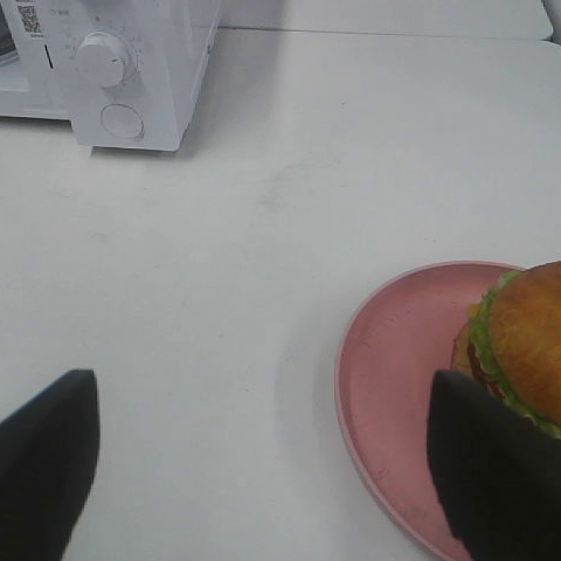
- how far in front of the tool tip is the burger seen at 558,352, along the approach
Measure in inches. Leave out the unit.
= 7.5
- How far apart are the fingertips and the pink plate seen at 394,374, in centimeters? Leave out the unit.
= 27.9
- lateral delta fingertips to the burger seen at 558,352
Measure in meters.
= right: 0.171
